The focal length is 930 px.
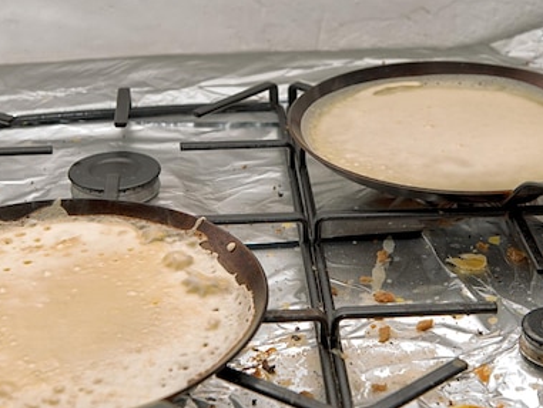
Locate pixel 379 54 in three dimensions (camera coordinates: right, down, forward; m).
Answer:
(0.17, -0.23, 1.43)

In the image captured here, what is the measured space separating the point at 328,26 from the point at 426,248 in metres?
0.54

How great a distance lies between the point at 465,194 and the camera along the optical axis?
94 centimetres

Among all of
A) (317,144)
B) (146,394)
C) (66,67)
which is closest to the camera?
(146,394)

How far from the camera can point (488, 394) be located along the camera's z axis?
0.80 meters

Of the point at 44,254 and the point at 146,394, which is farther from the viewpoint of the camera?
the point at 44,254

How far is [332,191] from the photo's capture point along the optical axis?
3.71 ft

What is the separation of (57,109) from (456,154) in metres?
0.58

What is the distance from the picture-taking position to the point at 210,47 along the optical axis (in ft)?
4.72

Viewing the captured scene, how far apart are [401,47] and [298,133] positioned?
1.46 ft

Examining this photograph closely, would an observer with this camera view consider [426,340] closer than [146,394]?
No

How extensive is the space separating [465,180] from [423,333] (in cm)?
22

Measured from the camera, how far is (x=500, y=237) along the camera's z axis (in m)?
1.03

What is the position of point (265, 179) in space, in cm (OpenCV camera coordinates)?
(-1, -3, 116)

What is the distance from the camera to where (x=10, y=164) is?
1.20 meters

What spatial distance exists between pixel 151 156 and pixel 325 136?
0.24 meters

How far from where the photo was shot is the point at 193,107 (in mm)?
1292

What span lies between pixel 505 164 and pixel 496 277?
0.54 feet

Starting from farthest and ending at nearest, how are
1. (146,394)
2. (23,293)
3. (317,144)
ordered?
(317,144)
(23,293)
(146,394)

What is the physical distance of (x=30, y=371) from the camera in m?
0.74

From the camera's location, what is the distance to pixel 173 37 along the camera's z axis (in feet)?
4.68

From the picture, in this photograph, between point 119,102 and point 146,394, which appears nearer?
point 146,394

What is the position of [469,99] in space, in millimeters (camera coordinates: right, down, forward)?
(261, -138, 1221)
